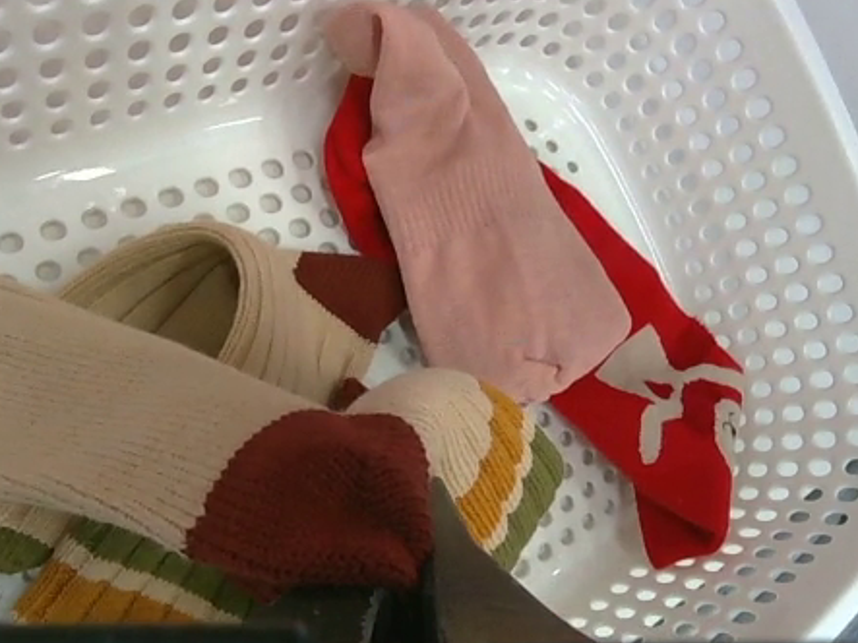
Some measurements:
Should a centred tool travel towards or away from the right side of the frame to grab the olive-toed cream sock seen at (299,320)?
Answer:
Away from.
Facing the camera, which way do I nudge the pink sock seen at (514,305) so it gets nearer the red sock seen at (661,405), my right or left?
Answer:
Left.
If the camera image were flipped horizontally, on which side of the pink sock seen at (514,305) would the olive-toed cream sock seen at (299,320) appear, left or right?
Answer:
Right.
If the red sock seen at (661,405) were dragged vertically to the bottom of the photo, would the bottom-right quarter contain it?
Answer:
Yes.
